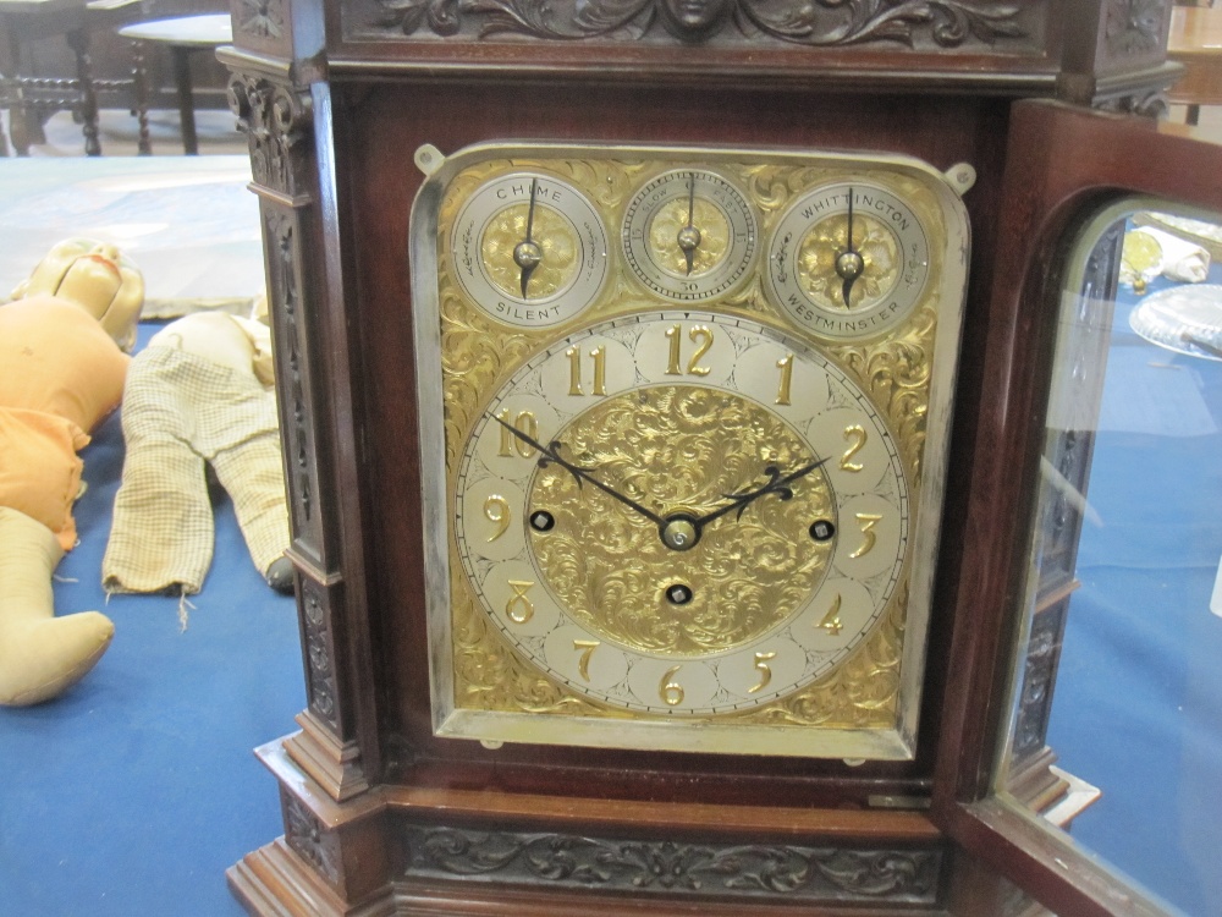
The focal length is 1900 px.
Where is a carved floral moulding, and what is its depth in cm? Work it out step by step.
Pixel: (676, 868)
Edges: (408, 854), (940, 879)
Span in pixels = √((940 − 408)² + (879 − 854)²) = 533 px
True span ≈ 22.0 cm
Depth = focal length × true span / span in pixels = 1900 × 22.0 / 533 = 78.4 cm
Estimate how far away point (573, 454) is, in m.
0.73
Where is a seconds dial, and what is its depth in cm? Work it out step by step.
Pixel: (689, 235)
Edges: (625, 219), (754, 251)
Span in pixels = √((754 − 625)² + (251 − 219)²) = 133 px
True span ≈ 4.9 cm
Depth = focal length × true span / span in pixels = 1900 × 4.9 / 133 = 70.0 cm
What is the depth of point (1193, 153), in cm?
60.0
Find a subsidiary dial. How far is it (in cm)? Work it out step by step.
Pixel: (848, 261)
Edges: (769, 283), (925, 239)
Span in pixels = √((925 − 769)² + (283 − 239)²) = 162 px
True span ≈ 5.9 cm
Depth = focal length × true span / span in pixels = 1900 × 5.9 / 162 = 69.2 cm
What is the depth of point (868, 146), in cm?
67.5
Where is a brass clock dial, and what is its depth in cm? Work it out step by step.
Pixel: (681, 443)
Edges: (681, 746), (686, 149)
Span in pixels = √((686 − 681)² + (746 − 149)²) = 597 px
True span ≈ 22.7 cm
Depth = focal length × true span / span in pixels = 1900 × 22.7 / 597 = 72.2 cm
